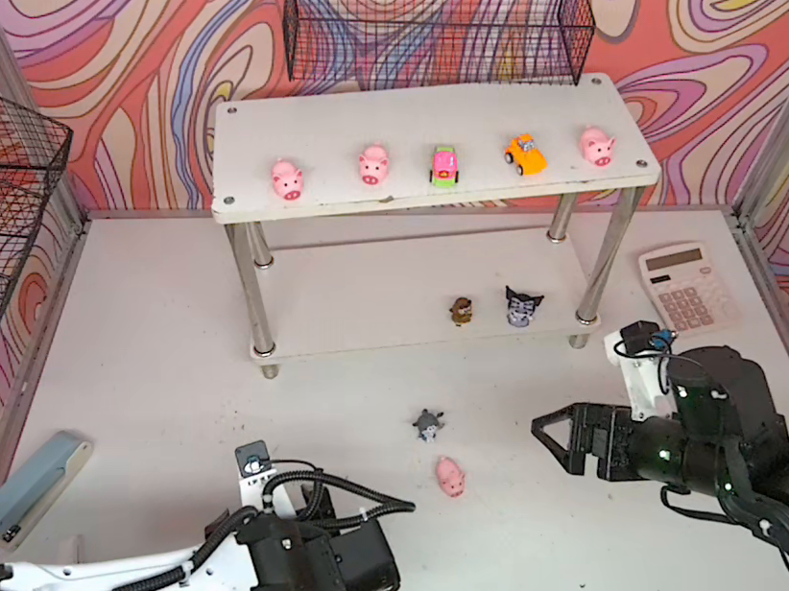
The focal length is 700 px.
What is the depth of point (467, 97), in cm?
87.6
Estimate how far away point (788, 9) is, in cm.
99.3
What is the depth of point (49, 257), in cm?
119.7
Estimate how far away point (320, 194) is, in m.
0.77
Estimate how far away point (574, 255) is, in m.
1.09
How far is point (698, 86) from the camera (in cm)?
109.1
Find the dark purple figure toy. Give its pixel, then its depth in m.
(521, 306), 0.959 m
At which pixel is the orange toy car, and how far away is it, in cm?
(520, 153), 77.7 cm
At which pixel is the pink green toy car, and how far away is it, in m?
(443, 173), 0.749 m
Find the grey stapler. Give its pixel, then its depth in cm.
(30, 494), 85.6 cm
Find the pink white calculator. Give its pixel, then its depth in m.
(685, 288), 1.104 m
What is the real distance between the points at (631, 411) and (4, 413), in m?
0.88
